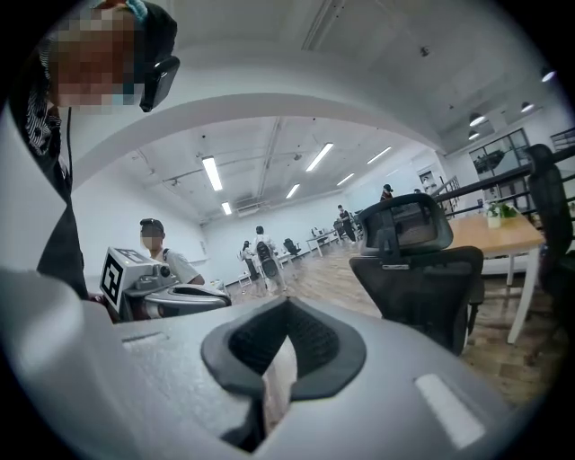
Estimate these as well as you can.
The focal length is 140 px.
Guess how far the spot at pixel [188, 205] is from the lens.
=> about 419 cm
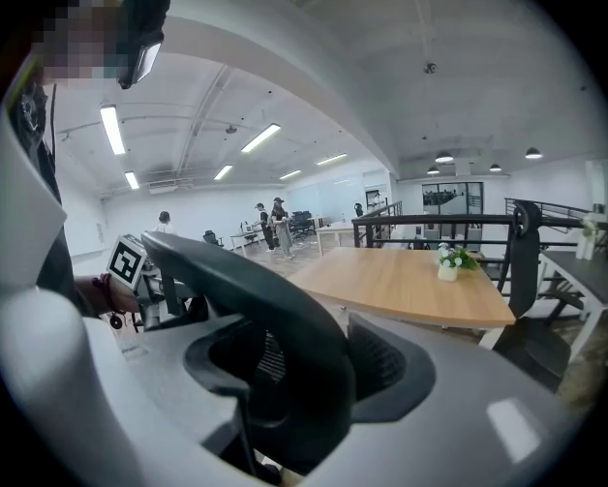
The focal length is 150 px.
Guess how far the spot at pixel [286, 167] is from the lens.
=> about 657 cm
